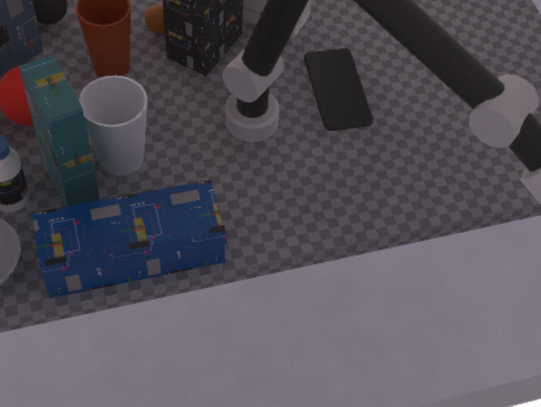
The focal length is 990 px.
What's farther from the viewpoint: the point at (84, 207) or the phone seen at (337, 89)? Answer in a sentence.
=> The farther one is the phone seen at (337, 89).
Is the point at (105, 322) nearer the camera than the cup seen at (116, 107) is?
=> Nope
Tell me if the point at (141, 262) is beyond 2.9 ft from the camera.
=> Yep
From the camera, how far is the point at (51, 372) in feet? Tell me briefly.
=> About 6.7 ft.
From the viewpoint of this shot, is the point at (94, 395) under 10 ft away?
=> Yep
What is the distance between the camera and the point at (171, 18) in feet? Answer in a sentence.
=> I'd estimate 4.4 ft.
